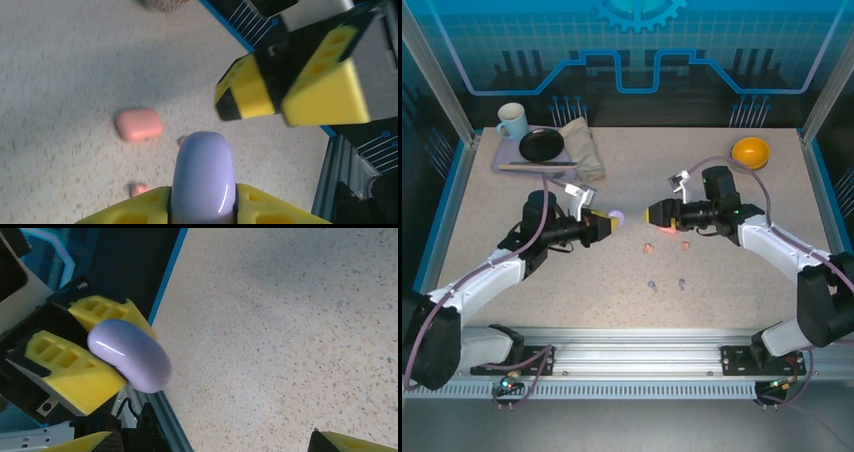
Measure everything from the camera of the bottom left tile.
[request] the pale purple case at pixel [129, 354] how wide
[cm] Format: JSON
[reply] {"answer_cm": 2.3}
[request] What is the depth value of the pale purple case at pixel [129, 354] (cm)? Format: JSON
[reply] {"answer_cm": 13.4}
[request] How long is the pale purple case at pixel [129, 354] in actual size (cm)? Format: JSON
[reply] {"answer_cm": 4.6}
